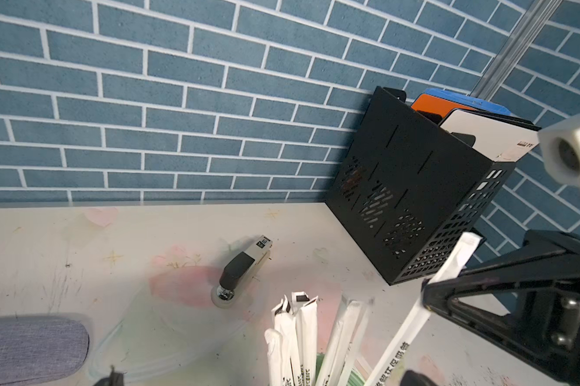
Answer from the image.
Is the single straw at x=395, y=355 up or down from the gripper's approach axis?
down
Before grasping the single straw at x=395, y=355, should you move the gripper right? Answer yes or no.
yes
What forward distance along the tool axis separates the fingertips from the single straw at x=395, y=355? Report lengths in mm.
78
